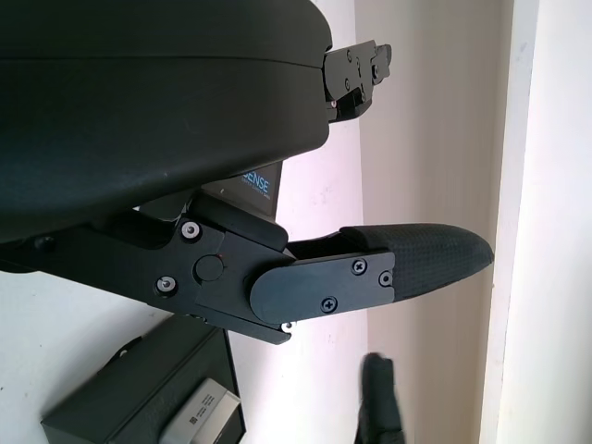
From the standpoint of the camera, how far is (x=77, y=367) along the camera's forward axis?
0.133 metres

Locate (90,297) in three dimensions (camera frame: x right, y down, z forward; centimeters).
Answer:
(-7.7, 2.9, 13.6)

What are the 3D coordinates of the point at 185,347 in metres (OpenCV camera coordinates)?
(-0.045, 0.052, 0.147)

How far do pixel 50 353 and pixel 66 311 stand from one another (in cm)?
1.5

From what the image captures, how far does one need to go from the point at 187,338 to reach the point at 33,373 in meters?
0.053

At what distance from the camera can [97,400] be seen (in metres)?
0.128

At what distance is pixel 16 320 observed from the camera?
11.5 centimetres

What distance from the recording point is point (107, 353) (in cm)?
14.3

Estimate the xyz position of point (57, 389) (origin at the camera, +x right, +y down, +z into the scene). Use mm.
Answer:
(-84, 60, 127)

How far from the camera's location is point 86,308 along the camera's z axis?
0.443ft

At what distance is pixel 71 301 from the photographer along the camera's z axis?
0.426 ft

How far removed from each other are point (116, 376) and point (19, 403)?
0.094 feet

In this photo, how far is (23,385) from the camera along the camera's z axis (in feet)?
0.387

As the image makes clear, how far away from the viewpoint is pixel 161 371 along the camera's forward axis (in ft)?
0.448

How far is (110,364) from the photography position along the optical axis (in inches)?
5.53
